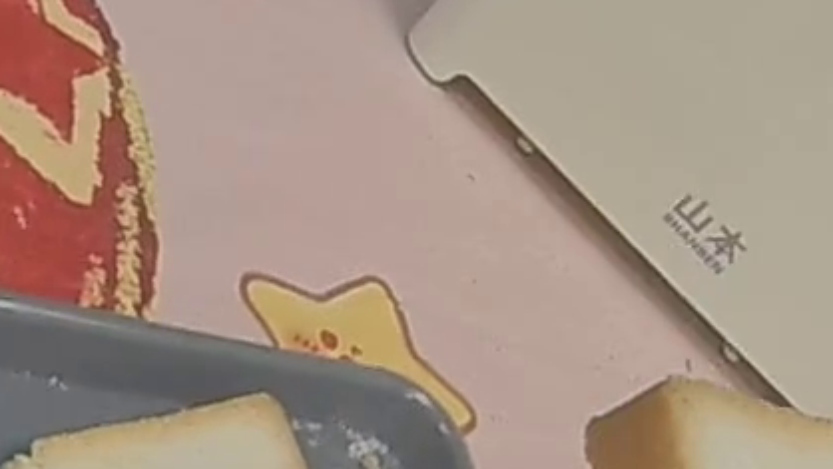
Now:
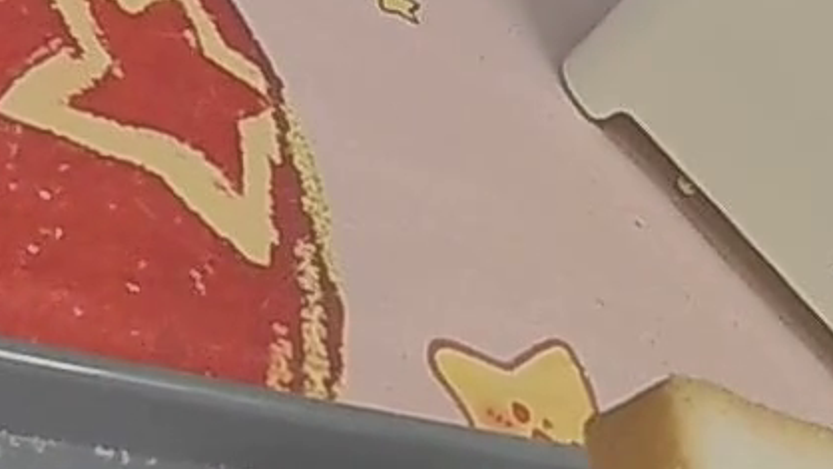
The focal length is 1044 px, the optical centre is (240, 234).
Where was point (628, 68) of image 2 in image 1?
[469, 34]
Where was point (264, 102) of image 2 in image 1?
[99, 62]
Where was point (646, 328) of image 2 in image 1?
[471, 270]
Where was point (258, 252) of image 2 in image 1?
[80, 192]
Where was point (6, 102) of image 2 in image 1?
out of view
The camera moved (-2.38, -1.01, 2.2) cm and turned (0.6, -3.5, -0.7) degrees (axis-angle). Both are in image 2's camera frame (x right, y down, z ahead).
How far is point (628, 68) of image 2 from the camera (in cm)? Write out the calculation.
Same point in image 1: (469, 34)
Lens distortion: too large to triangulate
Estimated depth ≈ 30.7 cm
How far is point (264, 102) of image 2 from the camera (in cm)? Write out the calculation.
Same point in image 1: (99, 62)
Lens distortion: small
With the camera's turn undone = (99, 62) rotated by (-0.6, 3.5, 0.7) degrees = (166, 73)
Shift in x = 166 - 264 = -98 px
Pixels from centre = 166 - 240 = -74 px
Depth = (focal length · move right - pixels from centre · move ahead) / shift = (1044 · (-2.38) - (-74) · 2.2) / (-98) = (-2484.72 - (-162.8)) / (-98) = -2321.92 / (-98) = 23.7 cm
